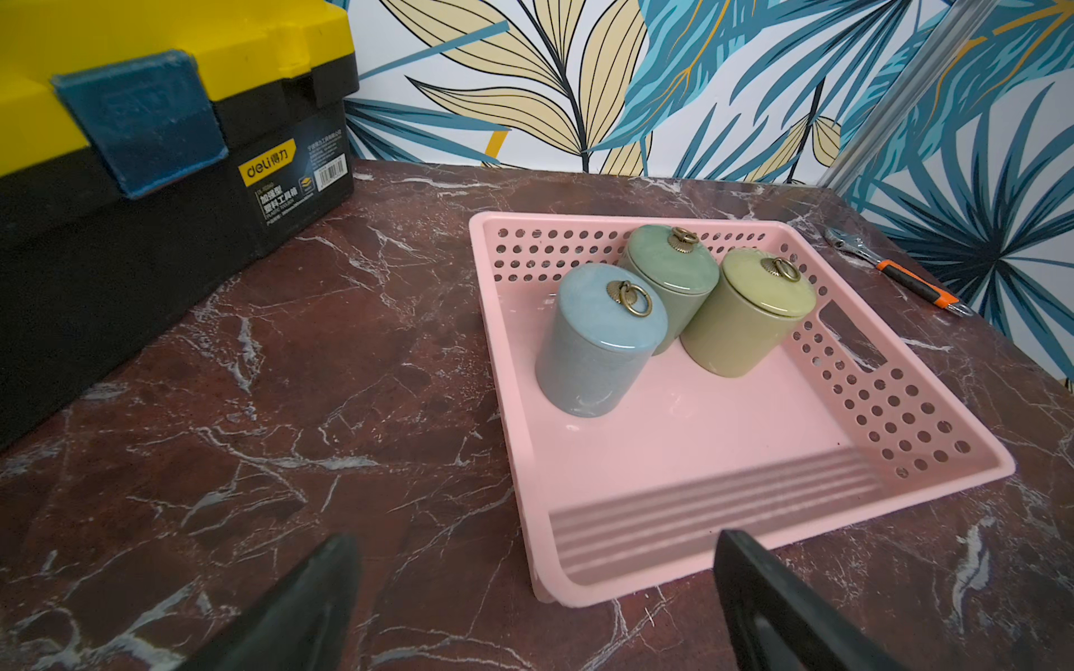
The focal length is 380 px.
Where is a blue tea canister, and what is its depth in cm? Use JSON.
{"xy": [609, 322], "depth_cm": 24.4}
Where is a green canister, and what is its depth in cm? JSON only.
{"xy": [665, 255], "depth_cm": 30.1}
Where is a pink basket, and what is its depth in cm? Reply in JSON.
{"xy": [785, 453], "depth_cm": 32.2}
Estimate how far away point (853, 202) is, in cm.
73.4
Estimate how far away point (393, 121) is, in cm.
47.0
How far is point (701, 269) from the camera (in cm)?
30.4
